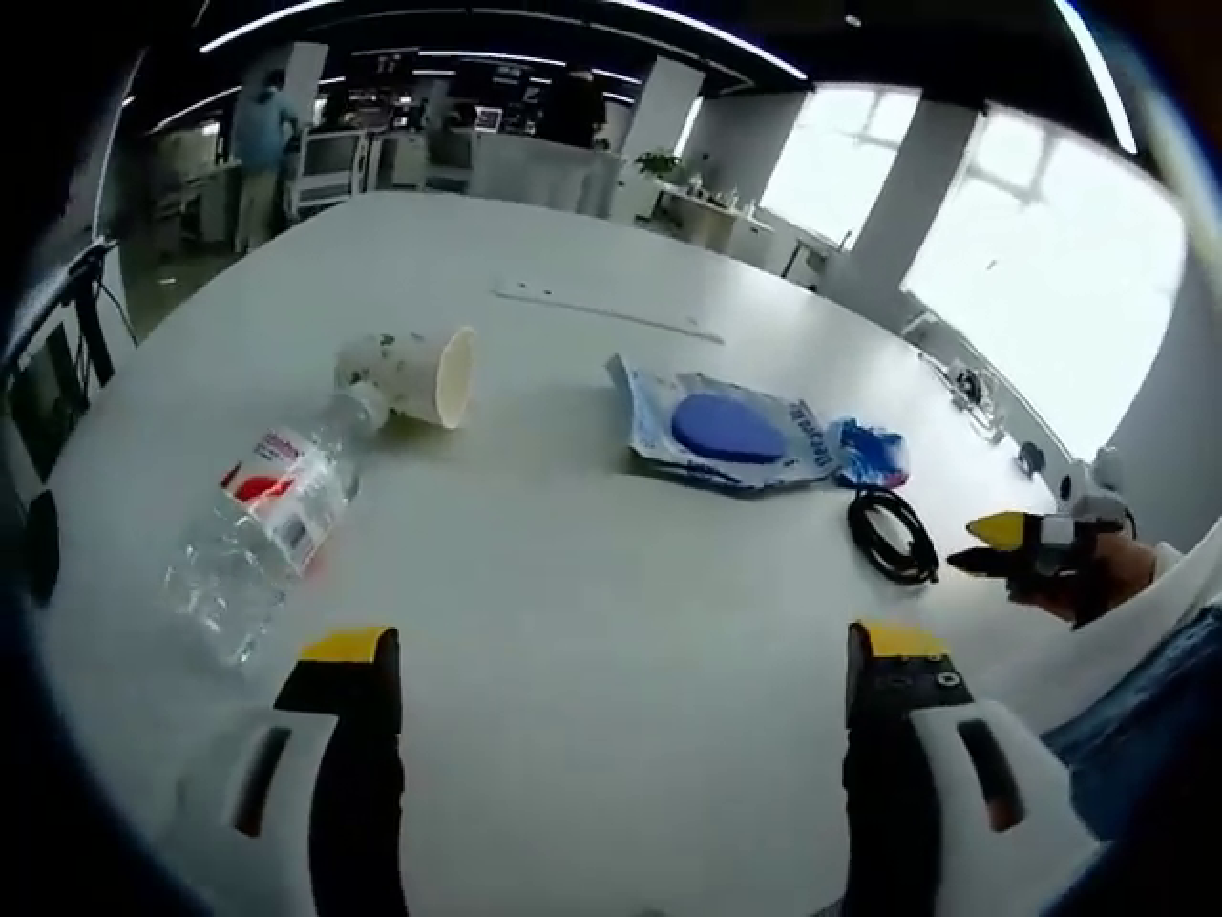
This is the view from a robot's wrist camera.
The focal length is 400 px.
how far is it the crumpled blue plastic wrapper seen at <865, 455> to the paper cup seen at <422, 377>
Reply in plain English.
The vector from the crumpled blue plastic wrapper seen at <865, 455> to the paper cup seen at <422, 377> has a length of 42.9 cm.

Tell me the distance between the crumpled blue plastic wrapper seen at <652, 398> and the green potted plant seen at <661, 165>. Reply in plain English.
The real-world distance between the crumpled blue plastic wrapper seen at <652, 398> and the green potted plant seen at <661, 165> is approximately 371.3 cm.

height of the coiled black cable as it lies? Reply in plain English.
In this pose, the height of the coiled black cable is 1.8 cm.

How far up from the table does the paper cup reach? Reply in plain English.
In this pose, the height of the paper cup is 6.6 cm.

